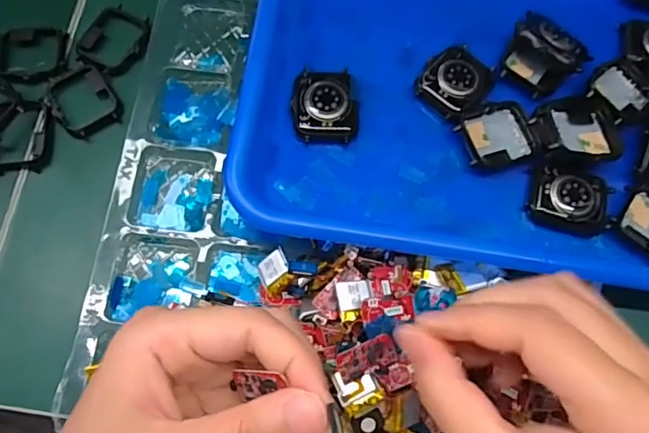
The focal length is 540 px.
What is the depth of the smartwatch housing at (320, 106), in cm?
30.0
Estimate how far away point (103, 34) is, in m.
0.342
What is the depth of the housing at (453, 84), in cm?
31.1
